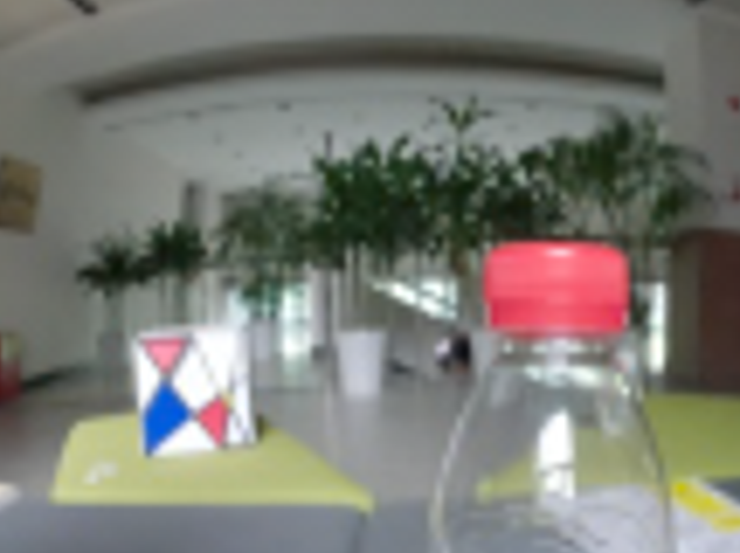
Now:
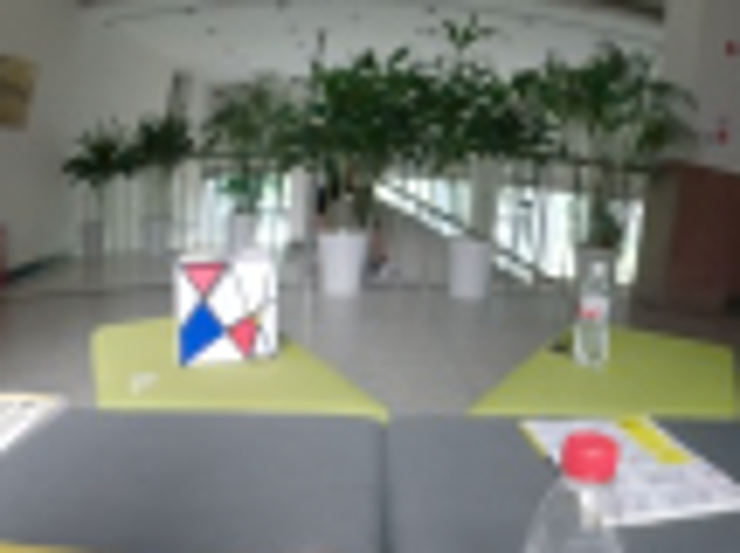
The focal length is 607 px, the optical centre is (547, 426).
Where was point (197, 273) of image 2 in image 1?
[157, 348]
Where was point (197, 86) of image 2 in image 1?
[210, 195]
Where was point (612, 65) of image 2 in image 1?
[618, 134]
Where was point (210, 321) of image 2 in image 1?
[176, 404]
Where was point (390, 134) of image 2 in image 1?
[399, 225]
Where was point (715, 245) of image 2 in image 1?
out of view
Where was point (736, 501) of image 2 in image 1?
out of view
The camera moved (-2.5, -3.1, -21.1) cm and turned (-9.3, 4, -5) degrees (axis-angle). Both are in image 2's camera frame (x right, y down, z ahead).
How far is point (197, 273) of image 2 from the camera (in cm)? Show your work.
Match in image 1: (157, 348)
Lens distortion: too large to triangulate
Depth by eye ≈ 99.2 cm
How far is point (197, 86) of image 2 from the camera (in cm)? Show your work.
Match in image 1: (210, 195)
Lens distortion: too large to triangulate
Depth by eye ≈ 709.6 cm
